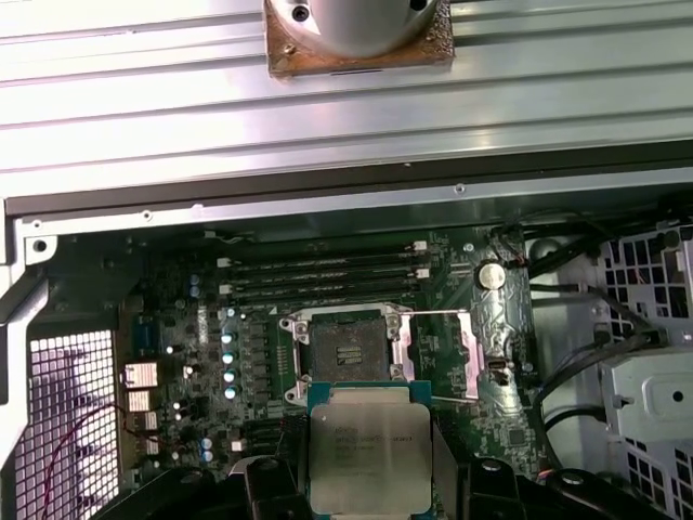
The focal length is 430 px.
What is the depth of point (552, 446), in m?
0.334
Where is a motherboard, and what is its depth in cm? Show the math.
Location: (244, 322)
Endpoints: (132, 356), (535, 351)
Apparent size = sqrt((535 - 132)**2 + (356 - 351)**2) = 403 px
Real size ~ 30.2 cm
Distance = focal length * real size / apparent size = 430 * 30.2 / 403 = 32.2 cm
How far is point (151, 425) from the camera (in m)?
0.313
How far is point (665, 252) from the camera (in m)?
0.269
